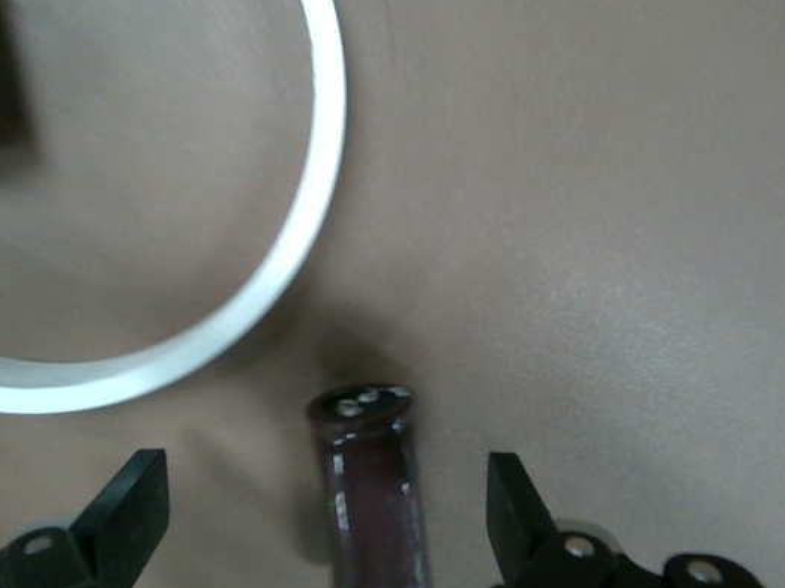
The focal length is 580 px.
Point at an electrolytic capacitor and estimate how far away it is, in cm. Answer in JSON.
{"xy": [372, 501], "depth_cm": 16.0}
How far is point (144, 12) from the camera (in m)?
0.16
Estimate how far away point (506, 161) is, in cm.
17.1
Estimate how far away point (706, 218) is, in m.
0.18
